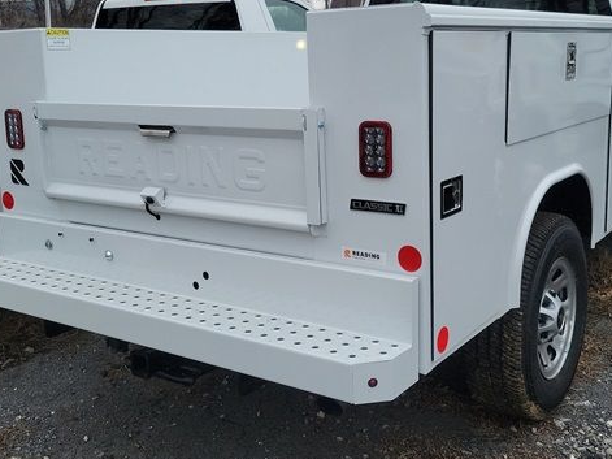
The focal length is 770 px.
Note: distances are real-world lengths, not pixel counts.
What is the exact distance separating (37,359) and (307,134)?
264 centimetres

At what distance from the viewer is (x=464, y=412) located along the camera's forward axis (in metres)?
3.52

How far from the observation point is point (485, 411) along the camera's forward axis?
345 cm

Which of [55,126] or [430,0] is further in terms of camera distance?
[430,0]

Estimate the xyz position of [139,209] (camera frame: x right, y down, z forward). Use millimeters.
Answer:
(-667, -79, 3112)

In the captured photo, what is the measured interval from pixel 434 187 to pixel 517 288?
2.67 ft

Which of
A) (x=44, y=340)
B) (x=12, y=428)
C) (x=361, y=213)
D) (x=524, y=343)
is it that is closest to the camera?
(x=361, y=213)

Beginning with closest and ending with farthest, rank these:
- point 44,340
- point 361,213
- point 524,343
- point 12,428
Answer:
point 361,213 < point 524,343 < point 12,428 < point 44,340

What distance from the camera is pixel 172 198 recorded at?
3.00 metres

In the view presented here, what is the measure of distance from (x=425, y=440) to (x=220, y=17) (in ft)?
15.1

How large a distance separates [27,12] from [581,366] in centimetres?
4236

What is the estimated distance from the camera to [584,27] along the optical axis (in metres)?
3.33

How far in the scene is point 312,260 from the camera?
2.66 m

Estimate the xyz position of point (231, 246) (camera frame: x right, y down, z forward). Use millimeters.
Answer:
(-276, 62, 2888)

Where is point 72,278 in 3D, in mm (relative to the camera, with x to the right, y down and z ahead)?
(-976, 205, 3260)

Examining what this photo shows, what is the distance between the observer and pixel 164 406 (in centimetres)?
382

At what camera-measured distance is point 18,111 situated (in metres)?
3.42

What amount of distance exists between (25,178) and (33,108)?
33cm

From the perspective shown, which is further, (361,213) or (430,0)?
(430,0)

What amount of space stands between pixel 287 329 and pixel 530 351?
1123 millimetres

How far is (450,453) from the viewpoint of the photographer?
3.21 m

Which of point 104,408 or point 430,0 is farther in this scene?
point 430,0

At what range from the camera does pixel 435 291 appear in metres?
2.46
